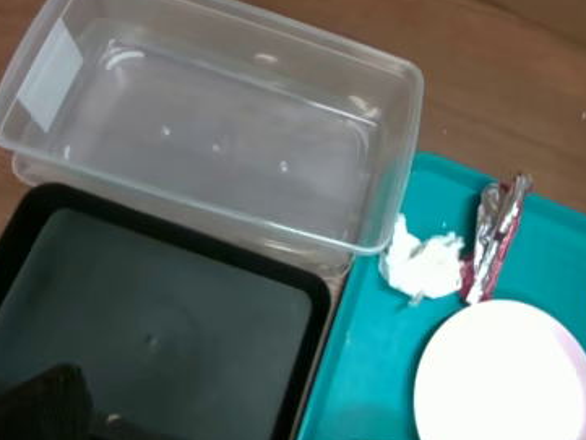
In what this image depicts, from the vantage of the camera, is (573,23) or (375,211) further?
(573,23)

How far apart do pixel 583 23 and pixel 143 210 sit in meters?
0.547

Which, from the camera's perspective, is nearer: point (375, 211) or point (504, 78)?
point (375, 211)

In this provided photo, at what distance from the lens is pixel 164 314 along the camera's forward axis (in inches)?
18.47

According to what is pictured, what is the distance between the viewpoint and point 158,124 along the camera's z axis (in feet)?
1.706

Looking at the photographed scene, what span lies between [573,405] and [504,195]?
0.212 meters

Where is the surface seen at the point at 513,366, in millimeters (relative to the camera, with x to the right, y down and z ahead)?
(212, 140, 490)

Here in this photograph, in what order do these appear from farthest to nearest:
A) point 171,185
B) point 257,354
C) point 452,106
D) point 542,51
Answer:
point 542,51 → point 452,106 → point 171,185 → point 257,354

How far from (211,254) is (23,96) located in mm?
195

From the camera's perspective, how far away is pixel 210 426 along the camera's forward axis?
1.467 feet

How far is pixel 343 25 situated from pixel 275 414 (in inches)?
16.35

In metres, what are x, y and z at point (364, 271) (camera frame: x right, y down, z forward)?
(0.069, 0.049, 0.502)

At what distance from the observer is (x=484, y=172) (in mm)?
554

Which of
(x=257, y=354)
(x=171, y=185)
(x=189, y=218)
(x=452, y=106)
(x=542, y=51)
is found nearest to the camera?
(x=189, y=218)

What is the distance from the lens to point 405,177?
427mm

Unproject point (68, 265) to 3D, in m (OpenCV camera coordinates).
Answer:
(-0.191, 0.039, 0.473)

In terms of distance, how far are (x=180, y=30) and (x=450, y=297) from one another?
36.3 centimetres

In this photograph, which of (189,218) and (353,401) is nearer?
(189,218)

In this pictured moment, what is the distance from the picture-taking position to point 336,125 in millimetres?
543

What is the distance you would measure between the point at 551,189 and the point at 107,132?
0.464 m

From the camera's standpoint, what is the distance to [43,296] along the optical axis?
0.463m

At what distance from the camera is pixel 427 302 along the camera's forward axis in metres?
0.502

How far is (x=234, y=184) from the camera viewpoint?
1.678 feet
